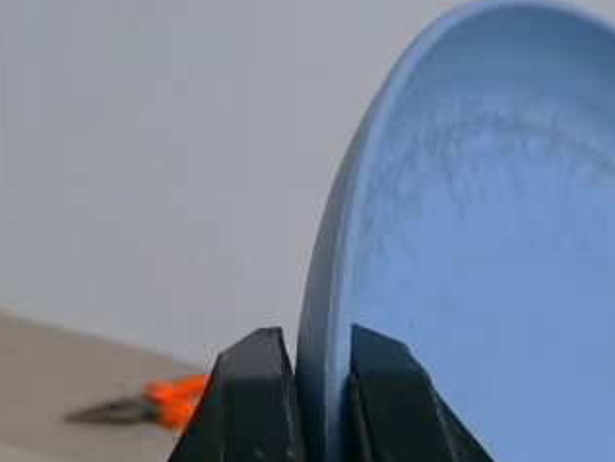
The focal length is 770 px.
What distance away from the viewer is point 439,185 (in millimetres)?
149

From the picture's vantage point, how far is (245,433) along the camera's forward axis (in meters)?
0.07

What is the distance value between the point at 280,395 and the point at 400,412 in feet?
0.04

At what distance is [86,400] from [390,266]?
44.9 cm

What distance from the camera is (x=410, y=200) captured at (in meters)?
0.14

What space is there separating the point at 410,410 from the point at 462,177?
0.09 metres

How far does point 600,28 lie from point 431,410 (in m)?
0.14

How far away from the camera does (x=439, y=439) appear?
71 mm

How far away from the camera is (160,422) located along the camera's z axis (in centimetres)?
53.5

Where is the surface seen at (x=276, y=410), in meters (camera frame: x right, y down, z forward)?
(-0.003, 0.017, 0.072)

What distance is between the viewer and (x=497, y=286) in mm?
153

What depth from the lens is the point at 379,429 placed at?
0.234ft

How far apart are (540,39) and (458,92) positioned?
0.03m

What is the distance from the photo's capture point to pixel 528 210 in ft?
0.56

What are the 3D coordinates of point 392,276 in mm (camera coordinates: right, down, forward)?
(14, 8, 129)

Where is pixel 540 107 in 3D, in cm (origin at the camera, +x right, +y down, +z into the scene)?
(5.2, -2.8, 18.0)

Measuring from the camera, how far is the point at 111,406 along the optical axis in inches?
20.63
